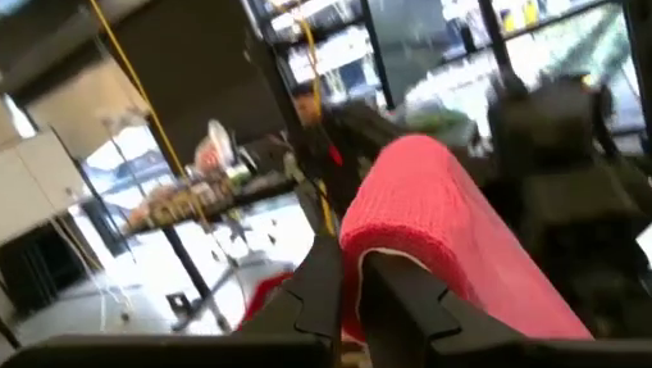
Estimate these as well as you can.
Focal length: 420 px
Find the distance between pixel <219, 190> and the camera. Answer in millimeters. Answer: Roughly 2378 millimeters
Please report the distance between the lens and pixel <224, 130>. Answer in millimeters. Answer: Roughly 3539 millimeters
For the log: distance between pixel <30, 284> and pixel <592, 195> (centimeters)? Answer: Roughly 488.6 centimeters
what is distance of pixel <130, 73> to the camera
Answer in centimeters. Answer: Roughly 367.4 centimeters
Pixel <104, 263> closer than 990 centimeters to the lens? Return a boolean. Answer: True
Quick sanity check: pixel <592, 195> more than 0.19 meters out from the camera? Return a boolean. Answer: True
